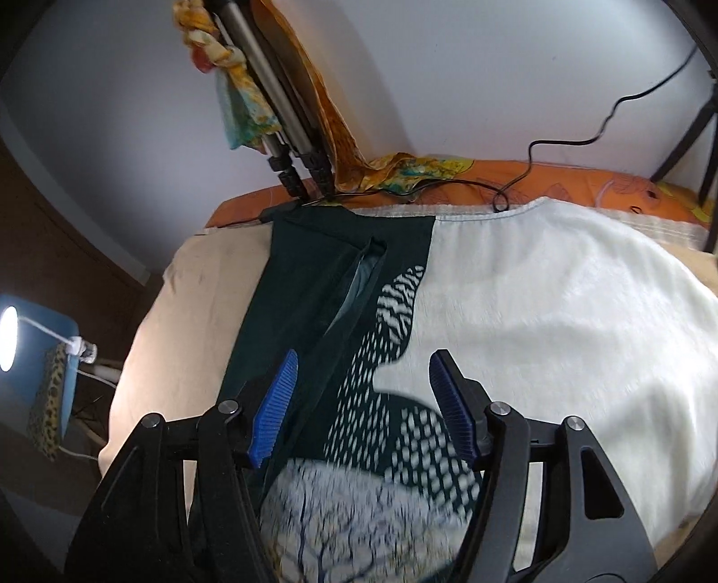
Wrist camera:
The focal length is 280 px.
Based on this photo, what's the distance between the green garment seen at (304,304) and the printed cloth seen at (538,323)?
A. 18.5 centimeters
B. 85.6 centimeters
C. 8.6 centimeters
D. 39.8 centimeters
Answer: A.
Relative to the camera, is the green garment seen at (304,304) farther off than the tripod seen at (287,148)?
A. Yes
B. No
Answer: B.
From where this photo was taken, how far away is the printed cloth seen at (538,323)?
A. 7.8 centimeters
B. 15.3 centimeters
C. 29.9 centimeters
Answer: B.
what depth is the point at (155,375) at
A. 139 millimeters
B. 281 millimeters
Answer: B.
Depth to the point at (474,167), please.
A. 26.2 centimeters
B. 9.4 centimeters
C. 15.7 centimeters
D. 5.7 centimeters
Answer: A.
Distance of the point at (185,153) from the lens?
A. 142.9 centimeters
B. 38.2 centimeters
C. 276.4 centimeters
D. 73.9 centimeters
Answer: B.
